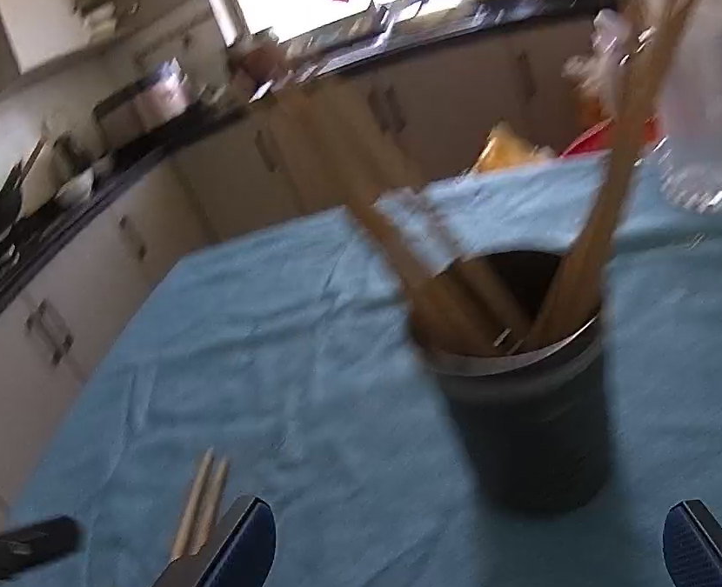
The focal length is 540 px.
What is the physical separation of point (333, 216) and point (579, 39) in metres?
1.006

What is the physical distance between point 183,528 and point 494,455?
209mm

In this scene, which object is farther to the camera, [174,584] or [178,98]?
[178,98]

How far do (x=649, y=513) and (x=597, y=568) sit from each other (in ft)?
0.117

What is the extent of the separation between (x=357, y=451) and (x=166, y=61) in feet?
7.175

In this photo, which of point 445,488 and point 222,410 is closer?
point 445,488

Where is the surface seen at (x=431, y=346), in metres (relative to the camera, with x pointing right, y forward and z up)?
(0.028, 0.212, -0.021)

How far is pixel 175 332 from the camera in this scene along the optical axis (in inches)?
20.95

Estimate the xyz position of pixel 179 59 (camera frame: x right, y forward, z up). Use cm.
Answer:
(-78.9, 199.6, 97.6)

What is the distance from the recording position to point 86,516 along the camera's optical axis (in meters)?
0.350

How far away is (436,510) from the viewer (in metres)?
0.248

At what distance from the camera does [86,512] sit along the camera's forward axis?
13.88 inches

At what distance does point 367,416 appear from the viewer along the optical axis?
32.3 cm

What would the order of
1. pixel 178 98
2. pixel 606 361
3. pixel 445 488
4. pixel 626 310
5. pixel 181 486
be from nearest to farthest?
pixel 606 361 → pixel 445 488 → pixel 626 310 → pixel 181 486 → pixel 178 98

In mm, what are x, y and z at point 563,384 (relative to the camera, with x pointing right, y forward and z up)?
(70, 174, -31)

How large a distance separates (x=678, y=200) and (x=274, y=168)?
4.522 ft

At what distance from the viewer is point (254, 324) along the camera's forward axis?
476mm

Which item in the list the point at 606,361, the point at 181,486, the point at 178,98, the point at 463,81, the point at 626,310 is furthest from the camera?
the point at 178,98

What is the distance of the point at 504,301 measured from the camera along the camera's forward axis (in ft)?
0.745

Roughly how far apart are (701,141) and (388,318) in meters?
0.289

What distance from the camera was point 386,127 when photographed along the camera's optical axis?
147.6cm

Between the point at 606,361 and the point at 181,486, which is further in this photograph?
the point at 181,486

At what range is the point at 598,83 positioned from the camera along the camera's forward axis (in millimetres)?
1062
